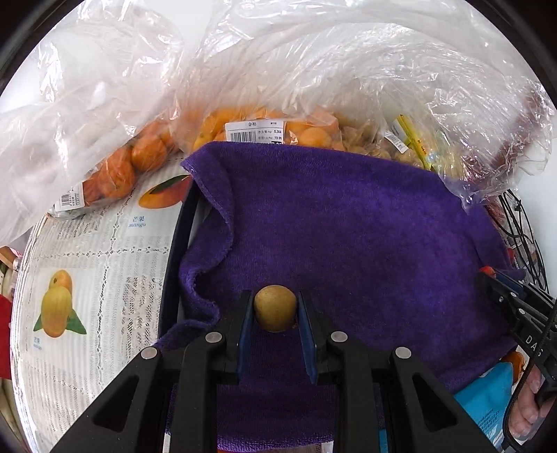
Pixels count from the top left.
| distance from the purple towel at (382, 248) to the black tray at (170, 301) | 162 mm |
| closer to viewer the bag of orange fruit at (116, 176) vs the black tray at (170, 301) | the black tray |
